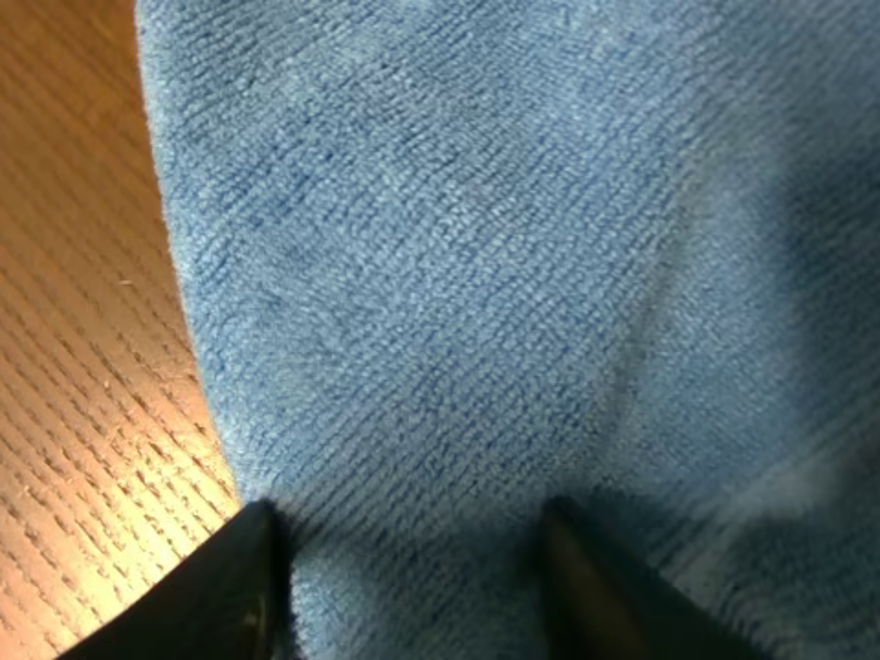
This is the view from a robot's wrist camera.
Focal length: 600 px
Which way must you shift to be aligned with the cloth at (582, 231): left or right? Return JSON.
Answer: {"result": "right"}
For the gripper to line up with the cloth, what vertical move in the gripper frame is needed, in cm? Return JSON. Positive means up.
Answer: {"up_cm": 4.6}
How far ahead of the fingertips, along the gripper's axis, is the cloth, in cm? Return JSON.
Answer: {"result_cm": 1.9}
